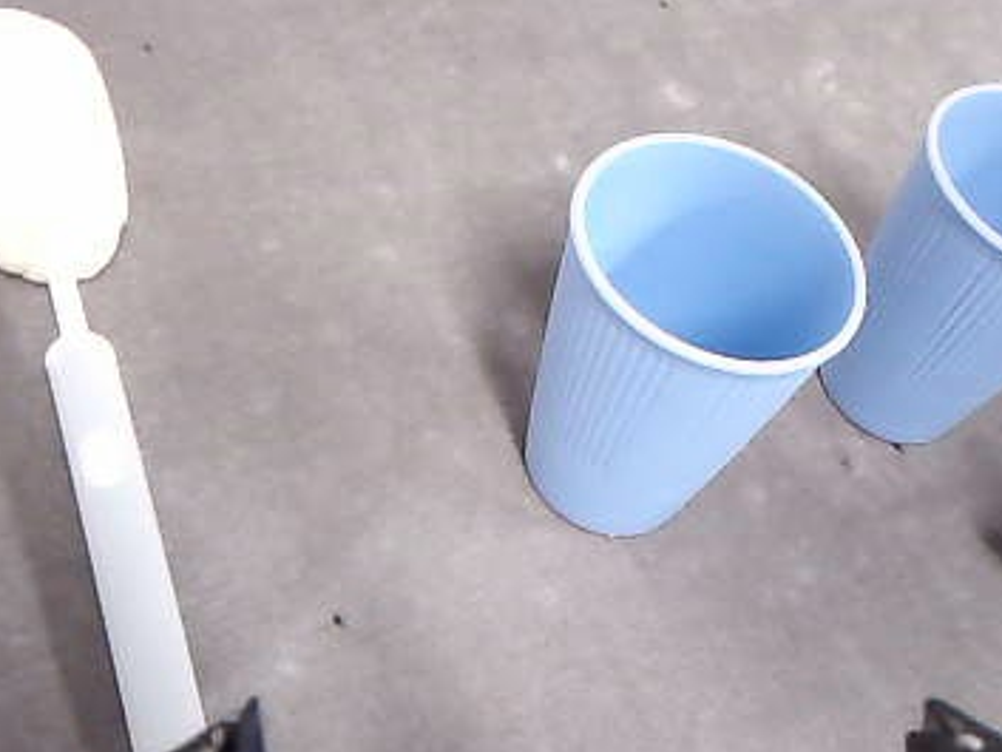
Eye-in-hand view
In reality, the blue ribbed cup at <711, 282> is 7.2 centimeters wide.
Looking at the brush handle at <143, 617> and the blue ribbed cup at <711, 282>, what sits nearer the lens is the brush handle.
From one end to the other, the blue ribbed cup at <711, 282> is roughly 11.5 centimeters.
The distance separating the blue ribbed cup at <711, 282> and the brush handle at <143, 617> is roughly 19.3 centimeters.
